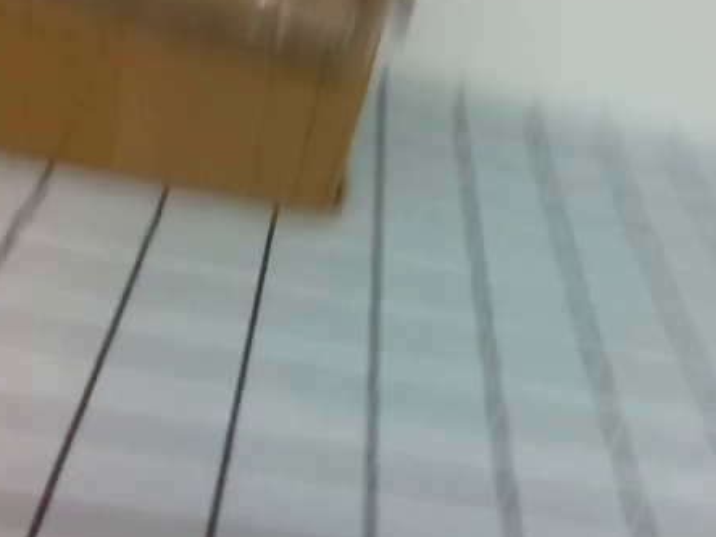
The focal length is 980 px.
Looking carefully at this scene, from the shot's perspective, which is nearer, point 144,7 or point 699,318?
point 144,7

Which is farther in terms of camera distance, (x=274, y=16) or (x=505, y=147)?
(x=505, y=147)

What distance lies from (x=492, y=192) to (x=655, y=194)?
0.368 ft

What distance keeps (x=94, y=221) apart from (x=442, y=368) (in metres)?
0.157

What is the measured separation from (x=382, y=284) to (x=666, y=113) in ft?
0.972

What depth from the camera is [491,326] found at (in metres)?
0.421

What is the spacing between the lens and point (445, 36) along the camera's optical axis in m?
0.595

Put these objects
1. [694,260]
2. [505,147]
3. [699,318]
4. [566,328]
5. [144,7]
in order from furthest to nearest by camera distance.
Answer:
[505,147]
[694,260]
[699,318]
[566,328]
[144,7]

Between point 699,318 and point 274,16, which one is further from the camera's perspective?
point 699,318

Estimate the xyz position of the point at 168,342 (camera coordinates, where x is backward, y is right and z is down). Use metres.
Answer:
(-0.365, -0.070, 0.027)

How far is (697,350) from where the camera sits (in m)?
0.442

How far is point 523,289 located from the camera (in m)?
0.451

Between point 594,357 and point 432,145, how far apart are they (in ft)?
0.579

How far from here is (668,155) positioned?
615 mm

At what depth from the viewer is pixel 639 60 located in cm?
60.4

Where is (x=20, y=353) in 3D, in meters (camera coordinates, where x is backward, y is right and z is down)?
(-0.343, -0.115, 0.029)

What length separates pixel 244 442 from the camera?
1.091 feet

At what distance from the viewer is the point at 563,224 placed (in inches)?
20.05

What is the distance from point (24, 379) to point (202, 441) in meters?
0.062

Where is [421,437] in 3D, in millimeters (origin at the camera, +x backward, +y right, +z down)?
(-354, 23, 62)

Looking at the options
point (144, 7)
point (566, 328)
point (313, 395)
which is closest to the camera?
point (313, 395)

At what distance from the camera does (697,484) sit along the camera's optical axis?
367 millimetres

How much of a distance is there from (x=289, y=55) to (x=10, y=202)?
12.9 cm
